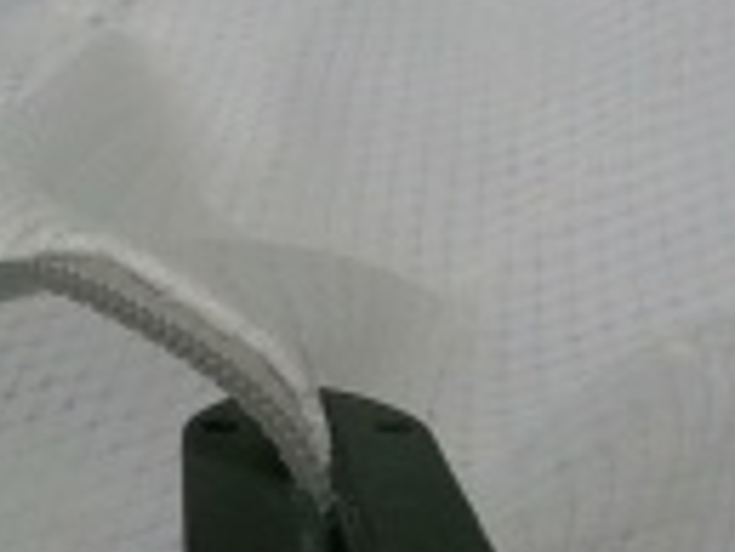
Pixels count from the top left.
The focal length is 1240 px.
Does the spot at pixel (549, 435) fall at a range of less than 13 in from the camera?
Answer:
Yes
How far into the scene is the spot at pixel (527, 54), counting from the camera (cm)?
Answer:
That's 29.9 cm.
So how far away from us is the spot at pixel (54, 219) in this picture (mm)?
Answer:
243 mm from the camera.
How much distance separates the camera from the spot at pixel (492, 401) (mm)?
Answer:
The camera is 221 mm from the spot at pixel (492, 401).
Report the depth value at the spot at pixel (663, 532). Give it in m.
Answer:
Somewhere near 0.201 m.
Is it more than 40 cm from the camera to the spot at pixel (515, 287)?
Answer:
No
